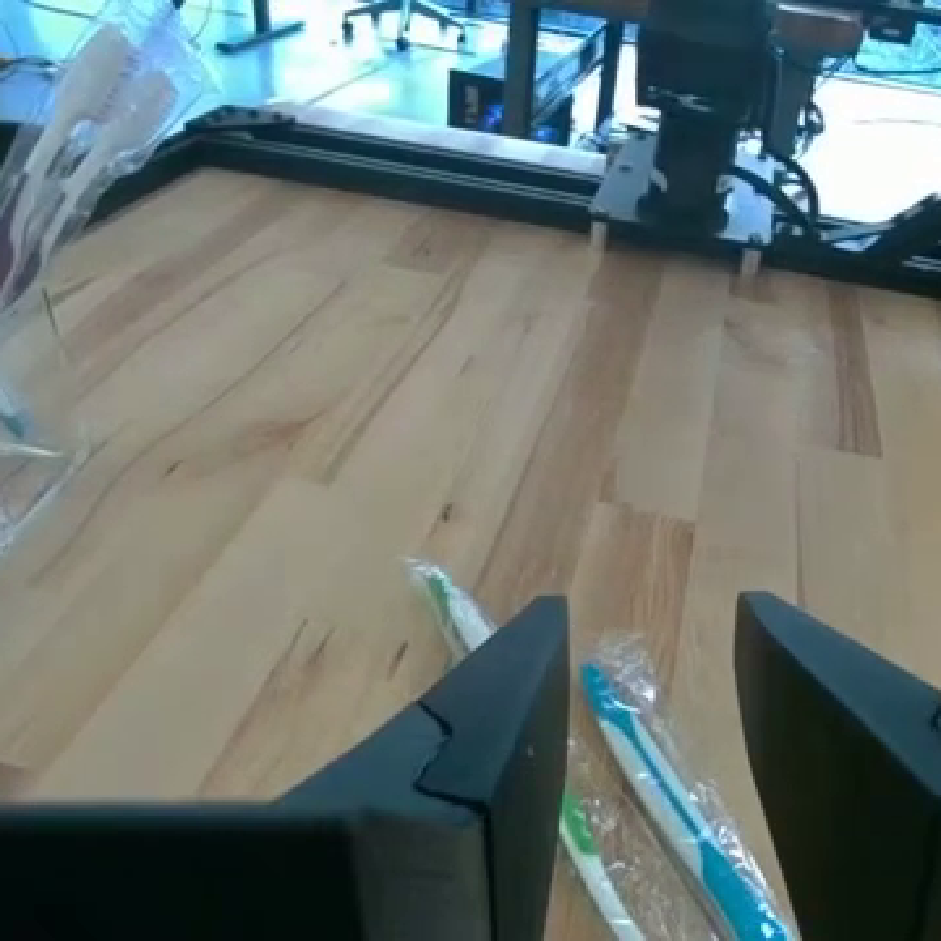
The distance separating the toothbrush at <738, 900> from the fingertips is 0.160 m.
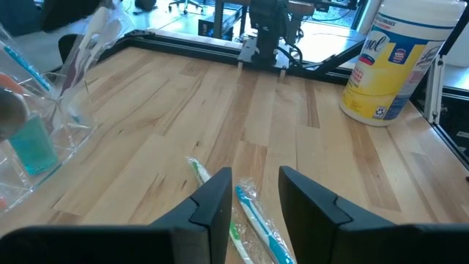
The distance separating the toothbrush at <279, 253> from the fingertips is 0.160 m.
